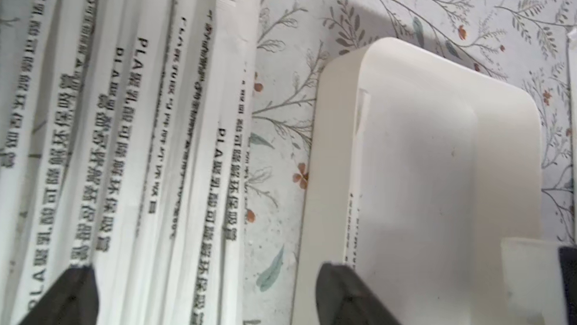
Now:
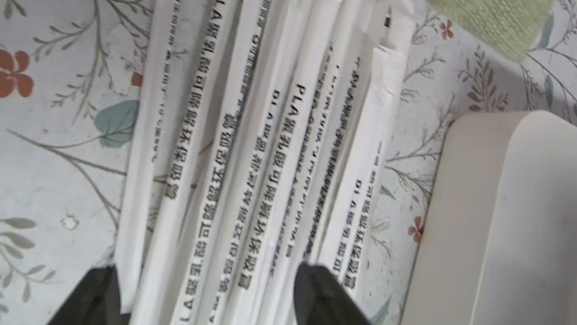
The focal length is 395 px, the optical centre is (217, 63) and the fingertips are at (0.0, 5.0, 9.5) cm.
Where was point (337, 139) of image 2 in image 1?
[197, 92]
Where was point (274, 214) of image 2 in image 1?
[130, 171]
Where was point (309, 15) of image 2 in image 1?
out of view
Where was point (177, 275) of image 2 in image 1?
[23, 247]
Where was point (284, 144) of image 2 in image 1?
[132, 99]
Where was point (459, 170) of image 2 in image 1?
[330, 111]
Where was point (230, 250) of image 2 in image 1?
[84, 213]
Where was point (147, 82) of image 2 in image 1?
out of view
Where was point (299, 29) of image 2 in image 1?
out of view
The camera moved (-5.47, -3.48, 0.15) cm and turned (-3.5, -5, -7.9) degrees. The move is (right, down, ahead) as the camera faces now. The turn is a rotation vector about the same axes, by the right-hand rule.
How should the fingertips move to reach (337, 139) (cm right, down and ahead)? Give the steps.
Match in image 1: (197, 92)
Lens distortion: small
Without the rotation = (197, 92) rotated by (3.5, 5, 7.9) degrees = (229, 67)
Shift in x = 229 - 337 = -108 px
Pixels from centre = 229 - 217 = 12 px
Depth = (focal length * move right - pixels from centre * move ahead) / shift = (395 * (-5.47) - 12 * 0.15) / (-108) = (-2160.65 - 1.8) / (-108) = -2162.45 / (-108) = 20.0 cm
Right of the camera ≈ 6.1 cm
Down from the camera ≈ 3.6 cm
Offset = (right, down, depth) - fingertips = (6.1, 3.6, 20.0) - (0.0, 5.0, 9.5) = (6.1, -1.4, 10.5) cm
Between the fingers? no
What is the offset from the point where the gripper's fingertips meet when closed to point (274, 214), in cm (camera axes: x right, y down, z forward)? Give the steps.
Match in image 1: (130, 171)
Lens distortion: small
Without the rotation = (130, 171) rotated by (3.5, 5, 7.9) degrees = (155, 134)
Shift in x = 155 - 274 = -119 px
Pixels from centre = 155 - 217 = -62 px
Depth = (focal length * move right - pixels from centre * move ahead) / shift = (395 * (-5.47) - (-62) * 0.15) / (-119) = (-2160.65 - (-9.3)) / (-119) = -2151.35 / (-119) = 18.1 cm
Right of the camera ≈ 2.6 cm
Down from the camera ≈ 6.5 cm
Offset = (right, down, depth) - fingertips = (2.6, 6.5, 18.1) - (0.0, 5.0, 9.5) = (2.6, 1.5, 8.6) cm
Between the fingers? no
